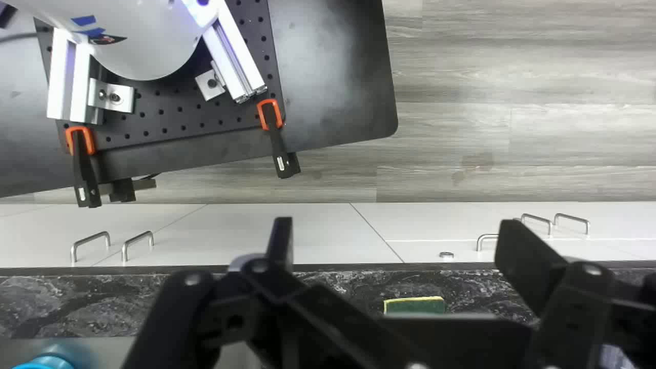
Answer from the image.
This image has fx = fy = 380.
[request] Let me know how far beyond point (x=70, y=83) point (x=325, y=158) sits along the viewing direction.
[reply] 91.0 centimeters
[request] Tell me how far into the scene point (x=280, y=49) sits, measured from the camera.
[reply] 52.2 centimeters
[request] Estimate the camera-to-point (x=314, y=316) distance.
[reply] 8.6 centimeters
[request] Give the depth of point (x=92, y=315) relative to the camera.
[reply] 51.0 centimeters
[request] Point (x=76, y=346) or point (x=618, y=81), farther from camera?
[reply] point (x=618, y=81)
